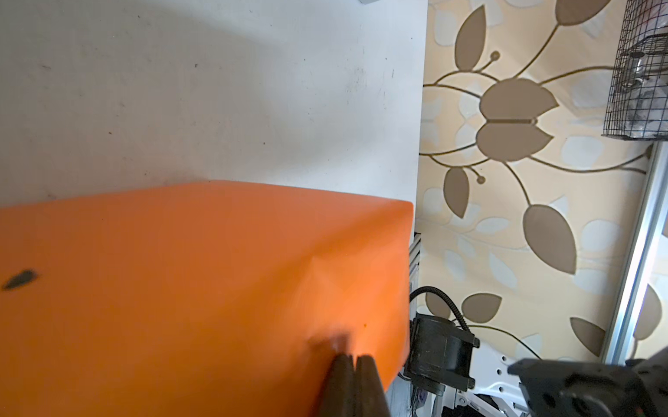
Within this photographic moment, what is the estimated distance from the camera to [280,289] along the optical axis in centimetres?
7.7

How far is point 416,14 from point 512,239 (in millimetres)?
461

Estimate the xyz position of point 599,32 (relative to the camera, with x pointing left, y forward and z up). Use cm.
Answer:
(-44.9, 45.4, 27.8)

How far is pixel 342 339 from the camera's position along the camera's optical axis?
9.6 cm

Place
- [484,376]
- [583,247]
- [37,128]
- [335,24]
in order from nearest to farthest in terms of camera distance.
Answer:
1. [37,128]
2. [335,24]
3. [484,376]
4. [583,247]

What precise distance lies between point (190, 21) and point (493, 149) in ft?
1.92

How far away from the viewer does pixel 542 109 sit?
520 mm

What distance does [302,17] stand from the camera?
245mm

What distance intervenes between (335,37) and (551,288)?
632mm

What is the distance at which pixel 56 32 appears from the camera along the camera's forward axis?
0.12 meters

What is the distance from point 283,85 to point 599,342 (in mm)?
756

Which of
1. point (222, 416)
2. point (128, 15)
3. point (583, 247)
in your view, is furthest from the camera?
point (583, 247)

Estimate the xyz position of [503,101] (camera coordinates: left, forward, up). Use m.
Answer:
(-0.340, 0.552, 0.200)

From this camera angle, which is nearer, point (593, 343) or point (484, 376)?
point (484, 376)

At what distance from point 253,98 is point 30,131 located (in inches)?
4.65

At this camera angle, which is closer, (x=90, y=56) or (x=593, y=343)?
(x=90, y=56)

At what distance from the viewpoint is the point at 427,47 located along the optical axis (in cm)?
60.4

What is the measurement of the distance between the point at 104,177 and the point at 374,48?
12.75 inches

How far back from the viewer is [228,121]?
0.649 feet

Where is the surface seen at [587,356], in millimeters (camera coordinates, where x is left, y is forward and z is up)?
(-537, 571, -293)

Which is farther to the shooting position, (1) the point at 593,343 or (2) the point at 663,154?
(1) the point at 593,343

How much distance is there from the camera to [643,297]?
0.49 metres

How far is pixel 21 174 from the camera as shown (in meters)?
0.12
